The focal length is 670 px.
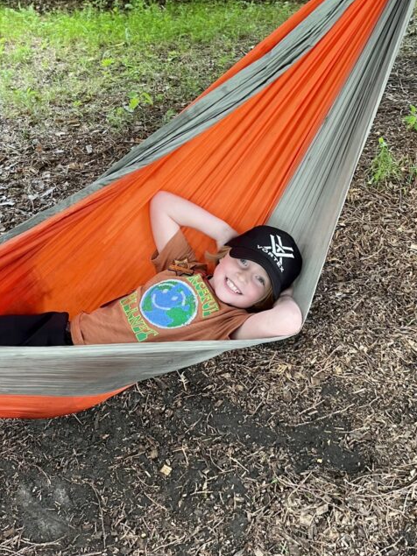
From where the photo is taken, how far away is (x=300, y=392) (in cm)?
176

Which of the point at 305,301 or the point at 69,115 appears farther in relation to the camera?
the point at 69,115

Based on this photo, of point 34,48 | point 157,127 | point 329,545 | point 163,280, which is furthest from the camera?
point 34,48

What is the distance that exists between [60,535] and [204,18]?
11.2 feet

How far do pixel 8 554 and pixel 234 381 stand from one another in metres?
0.69

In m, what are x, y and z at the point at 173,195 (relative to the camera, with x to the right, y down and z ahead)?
(-0.10, -0.23, 1.89)

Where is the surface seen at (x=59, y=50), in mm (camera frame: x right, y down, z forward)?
(-864, -1317, 3799)

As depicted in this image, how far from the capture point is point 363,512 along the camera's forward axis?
58.6 inches

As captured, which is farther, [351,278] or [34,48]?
[34,48]

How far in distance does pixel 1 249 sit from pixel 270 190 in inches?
30.2

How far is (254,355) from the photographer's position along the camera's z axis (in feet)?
6.17

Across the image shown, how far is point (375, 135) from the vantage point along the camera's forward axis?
259cm

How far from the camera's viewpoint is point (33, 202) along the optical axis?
99.7 inches

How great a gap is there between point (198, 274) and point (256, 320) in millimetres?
227

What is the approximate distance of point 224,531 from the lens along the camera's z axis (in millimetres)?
1484

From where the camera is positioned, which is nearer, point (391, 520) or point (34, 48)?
point (391, 520)

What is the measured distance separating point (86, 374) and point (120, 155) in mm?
1597

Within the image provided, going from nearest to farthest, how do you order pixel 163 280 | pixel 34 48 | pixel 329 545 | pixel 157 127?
pixel 329 545
pixel 163 280
pixel 157 127
pixel 34 48

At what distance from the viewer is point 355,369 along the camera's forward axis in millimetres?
1806

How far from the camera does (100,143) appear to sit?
2868 mm

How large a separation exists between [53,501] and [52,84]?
7.93 feet

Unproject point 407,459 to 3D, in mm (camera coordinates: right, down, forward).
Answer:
(462, 421, 1588)

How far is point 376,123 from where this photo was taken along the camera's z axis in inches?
105
